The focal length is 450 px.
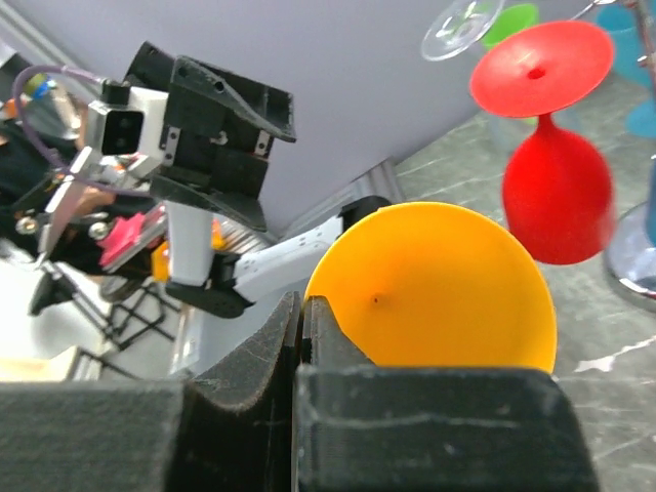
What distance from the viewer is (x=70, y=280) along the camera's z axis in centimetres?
274.7

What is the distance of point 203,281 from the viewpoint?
0.67 meters

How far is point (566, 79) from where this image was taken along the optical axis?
242 mm

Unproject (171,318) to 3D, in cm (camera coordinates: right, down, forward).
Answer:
(-94.6, 43.7, 268.1)

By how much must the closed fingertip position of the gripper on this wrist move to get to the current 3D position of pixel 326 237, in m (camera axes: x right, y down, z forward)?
(0.004, -0.030, 0.466)

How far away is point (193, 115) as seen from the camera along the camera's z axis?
380 mm

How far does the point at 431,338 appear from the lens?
162 mm

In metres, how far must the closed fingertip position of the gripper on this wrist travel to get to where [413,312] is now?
0.04

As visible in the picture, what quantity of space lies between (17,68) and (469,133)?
843mm

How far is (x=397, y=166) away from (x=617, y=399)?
553 millimetres

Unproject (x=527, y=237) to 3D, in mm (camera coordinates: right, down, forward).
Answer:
(153, -7, 342)

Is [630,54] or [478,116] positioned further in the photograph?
[478,116]

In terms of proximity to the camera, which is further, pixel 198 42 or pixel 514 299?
pixel 198 42

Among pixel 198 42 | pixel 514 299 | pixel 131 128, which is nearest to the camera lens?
pixel 514 299

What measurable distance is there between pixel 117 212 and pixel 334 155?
0.98 metres

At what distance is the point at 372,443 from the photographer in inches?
1.19

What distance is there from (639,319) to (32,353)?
2963 millimetres

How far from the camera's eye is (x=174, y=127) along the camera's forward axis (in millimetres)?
385

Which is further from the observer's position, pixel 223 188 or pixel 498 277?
pixel 223 188

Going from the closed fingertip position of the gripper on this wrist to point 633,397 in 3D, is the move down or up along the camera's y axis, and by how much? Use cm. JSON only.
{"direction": "down", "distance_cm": 12.6}

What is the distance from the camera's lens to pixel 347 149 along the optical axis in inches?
33.92

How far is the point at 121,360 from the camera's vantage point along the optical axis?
2.71 metres

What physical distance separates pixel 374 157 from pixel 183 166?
53.6cm

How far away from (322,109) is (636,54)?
471 mm

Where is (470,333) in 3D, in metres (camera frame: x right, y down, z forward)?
(0.051, 0.031, 0.158)

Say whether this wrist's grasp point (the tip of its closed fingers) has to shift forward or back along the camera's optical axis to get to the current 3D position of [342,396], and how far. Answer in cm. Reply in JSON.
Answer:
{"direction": "back", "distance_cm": 11.7}

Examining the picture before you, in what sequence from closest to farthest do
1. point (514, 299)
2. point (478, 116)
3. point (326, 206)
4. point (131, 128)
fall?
point (514, 299)
point (131, 128)
point (478, 116)
point (326, 206)
